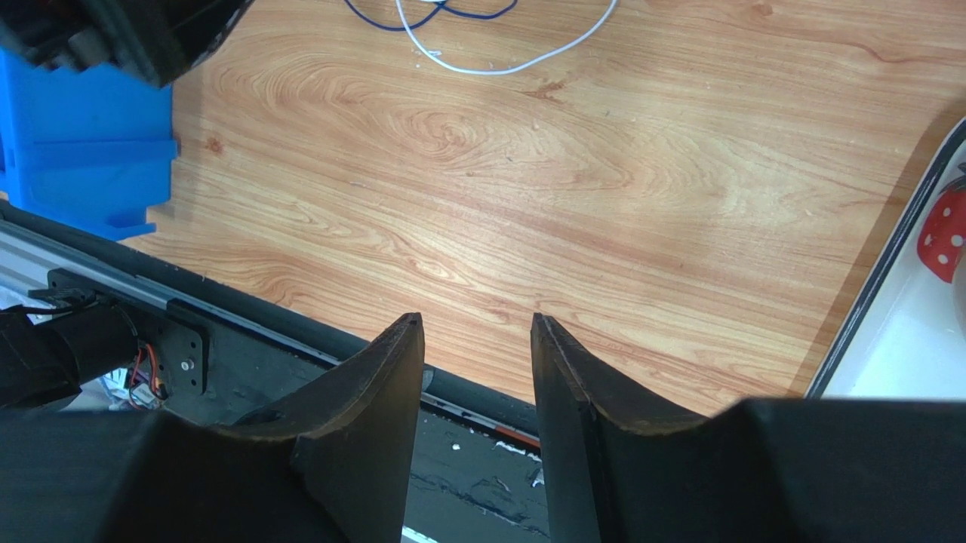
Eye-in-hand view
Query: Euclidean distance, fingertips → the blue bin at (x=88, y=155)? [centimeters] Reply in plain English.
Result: Right now, the blue bin at (x=88, y=155) is 33.0 centimeters from the gripper tips.
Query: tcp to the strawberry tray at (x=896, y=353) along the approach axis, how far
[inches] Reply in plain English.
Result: In the pointing direction, the distance still to close between the jaws and the strawberry tray at (x=896, y=353) is 1.8 inches.
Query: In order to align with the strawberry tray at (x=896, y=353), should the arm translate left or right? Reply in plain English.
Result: Horizontally, the strawberry tray at (x=896, y=353) is offset from the gripper to the right.
